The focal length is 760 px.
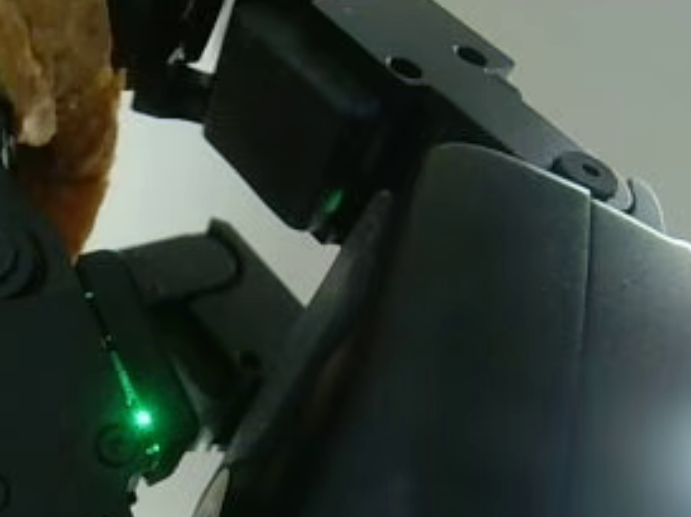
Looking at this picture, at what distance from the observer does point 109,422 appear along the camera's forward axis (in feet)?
0.234

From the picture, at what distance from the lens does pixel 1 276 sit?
2.88 inches

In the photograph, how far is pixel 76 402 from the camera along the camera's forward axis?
0.234 feet

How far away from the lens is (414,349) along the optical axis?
0.209 ft

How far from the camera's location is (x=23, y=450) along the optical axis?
68 millimetres

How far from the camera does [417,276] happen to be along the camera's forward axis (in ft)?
0.222

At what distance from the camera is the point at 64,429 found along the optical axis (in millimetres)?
70

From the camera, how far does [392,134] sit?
0.334 feet
